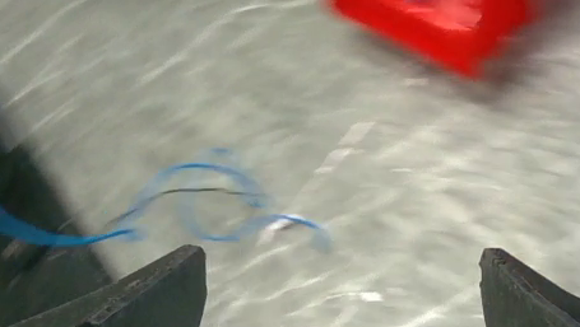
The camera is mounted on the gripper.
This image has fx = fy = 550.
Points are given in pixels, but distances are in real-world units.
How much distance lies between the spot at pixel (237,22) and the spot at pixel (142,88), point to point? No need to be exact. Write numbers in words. Ten centimetres.
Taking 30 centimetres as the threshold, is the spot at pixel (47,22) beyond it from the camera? Yes.
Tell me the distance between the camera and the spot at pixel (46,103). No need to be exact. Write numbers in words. Fifty-six centimetres.
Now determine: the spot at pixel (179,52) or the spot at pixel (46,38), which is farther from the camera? The spot at pixel (46,38).
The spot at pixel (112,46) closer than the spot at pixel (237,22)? No.
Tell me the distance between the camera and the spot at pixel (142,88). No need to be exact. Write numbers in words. Forty-nine centimetres.
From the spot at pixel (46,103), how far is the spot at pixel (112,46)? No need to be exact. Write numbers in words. Nine centimetres.
